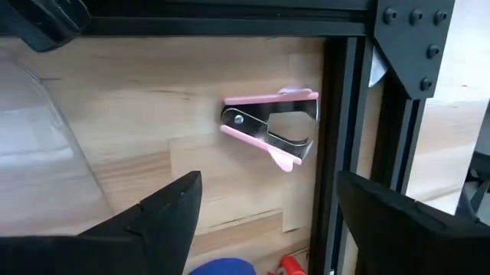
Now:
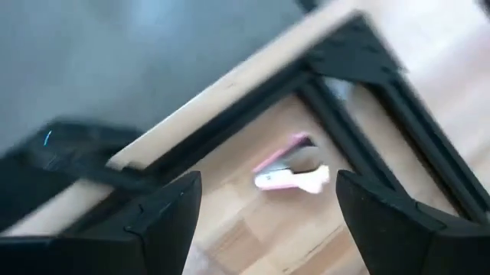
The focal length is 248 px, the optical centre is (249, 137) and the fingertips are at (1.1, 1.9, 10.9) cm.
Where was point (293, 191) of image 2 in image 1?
[258, 152]
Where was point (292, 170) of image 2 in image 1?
[269, 128]
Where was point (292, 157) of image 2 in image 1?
[278, 113]
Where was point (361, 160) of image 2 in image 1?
[342, 160]
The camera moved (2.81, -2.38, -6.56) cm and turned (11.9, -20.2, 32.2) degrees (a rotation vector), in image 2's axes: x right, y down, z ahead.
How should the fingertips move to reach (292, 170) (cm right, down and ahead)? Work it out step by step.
Same point in image 1: (269, 128)
Lens distortion: small
Corrected for the turn = (269, 128) rotated by (-11.9, 20.2, -32.2) degrees = (366, 143)
Parallax in x = 366 − 292 = 74 px
Pixels from centre = 366 − 249 = 117 px
Depth = (focal length × move right − pixels from centre × move ahead) ÷ parallax = (248 × 2.81 − 117 × (-6.56)) ÷ 74 = (696.88 − (-767.52)) ÷ 74 = 1464.4 ÷ 74 = 19.8 cm
Right of the camera = (x − centre x) × depth ÷ focal length = (292 − 249) × 19.8 ÷ 248 = 3.4 cm
Down from the camera = (y − centre y) × depth ÷ focal length = (170 − 137) × 19.8 ÷ 248 = 2.6 cm
Offset = (right, down, depth) − fingertips = (3.4, 2.6, 19.8) − (1.1, 1.9, 10.9) = (2.3, 0.7, 8.9) cm
Between the fingers? no
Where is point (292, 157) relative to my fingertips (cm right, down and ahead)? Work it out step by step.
Same point in image 1: (278, 113)
Lens distortion: small
Corrected for the turn = (278, 113) rotated by (-11.9, 20.2, -32.2) degrees = (364, 124)
Parallax in x = 364 − 292 = 72 px
Pixels from centre = 364 − 249 = 115 px
Depth = (focal length × move right − pixels from centre × move ahead) ÷ parallax = (248 × 2.81 − 115 × (-6.56)) ÷ 72 = (696.88 − (-754.4)) ÷ 72 = 1451.28 ÷ 72 = 20.2 cm
Right of the camera = (x − centre x) × depth ÷ focal length = (292 − 249) × 20.2 ÷ 248 = 3.5 cm
Down from the camera = (y − centre y) × depth ÷ focal length = (157 − 137) × 20.2 ÷ 248 = 1.6 cm
Offset = (right, down, depth) − fingertips = (3.5, 1.6, 20.2) − (1.1, 1.9, 10.9) = (2.4, -0.3, 9.3) cm
Between the fingers? no
